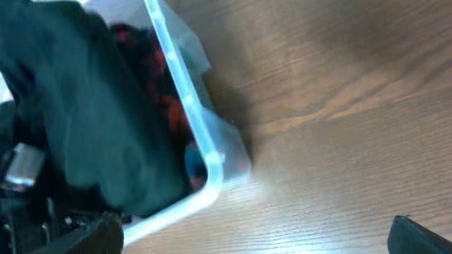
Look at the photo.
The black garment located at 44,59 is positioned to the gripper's left.
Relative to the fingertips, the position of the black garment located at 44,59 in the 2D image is higher.
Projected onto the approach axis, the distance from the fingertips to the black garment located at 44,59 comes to 19.7cm.
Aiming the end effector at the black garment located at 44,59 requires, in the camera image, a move up.
